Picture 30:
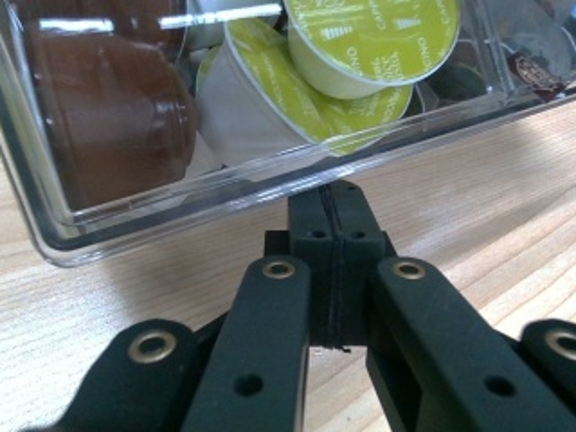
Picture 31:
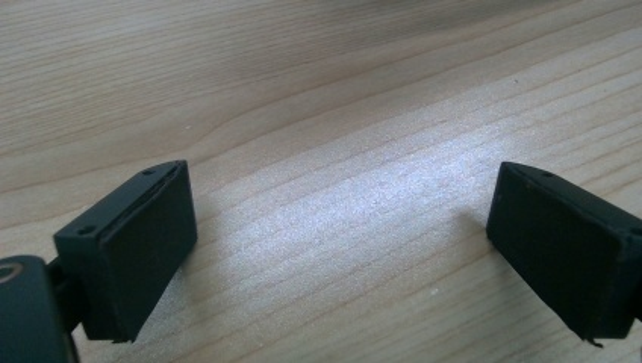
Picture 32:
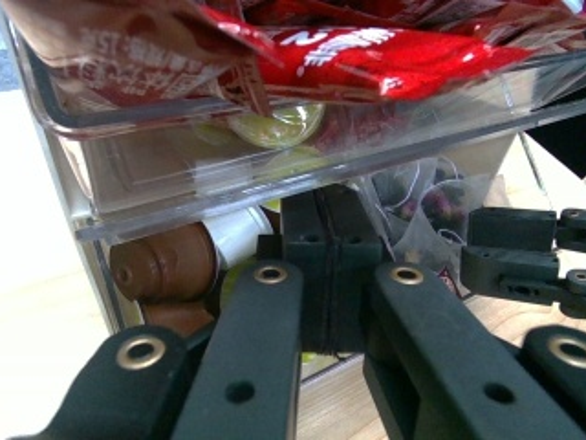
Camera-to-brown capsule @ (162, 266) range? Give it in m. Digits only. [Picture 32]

0.177

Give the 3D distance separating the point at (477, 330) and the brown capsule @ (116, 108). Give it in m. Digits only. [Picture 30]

0.082

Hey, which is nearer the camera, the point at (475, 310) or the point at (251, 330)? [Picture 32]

point at (251, 330)

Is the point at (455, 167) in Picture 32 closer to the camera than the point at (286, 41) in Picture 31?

no

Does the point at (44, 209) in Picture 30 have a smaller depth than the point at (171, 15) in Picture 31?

yes

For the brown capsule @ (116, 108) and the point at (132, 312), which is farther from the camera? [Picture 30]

point at (132, 312)

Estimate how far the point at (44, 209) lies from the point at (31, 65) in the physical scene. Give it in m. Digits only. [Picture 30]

0.029

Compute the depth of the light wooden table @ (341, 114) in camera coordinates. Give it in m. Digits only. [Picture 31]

0.117

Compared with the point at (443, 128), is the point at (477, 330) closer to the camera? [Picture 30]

yes

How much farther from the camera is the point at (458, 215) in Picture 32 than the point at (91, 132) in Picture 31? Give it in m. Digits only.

0.150

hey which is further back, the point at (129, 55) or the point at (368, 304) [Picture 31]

point at (129, 55)

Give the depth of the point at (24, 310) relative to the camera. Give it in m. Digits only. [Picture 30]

0.137

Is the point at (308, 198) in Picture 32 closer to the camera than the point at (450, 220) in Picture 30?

yes

